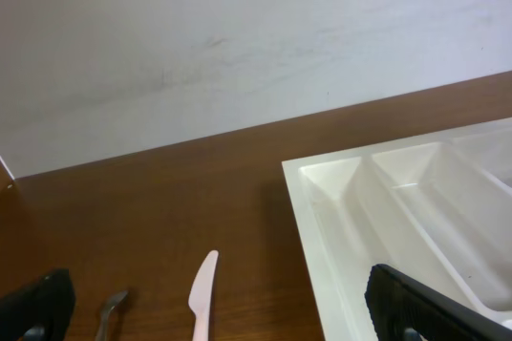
> Is the pale plastic knife at (199, 301) to be moved right or left in the image to line up with the gripper, which stays still?
Right
> in the image, relative to the pale plastic knife at (199, 301), is the thin metal utensil at (114, 300) left or right?
Left
> So the gripper's too far from the thin metal utensil at (114, 300) — which way should it move in the image, up or down?
Down
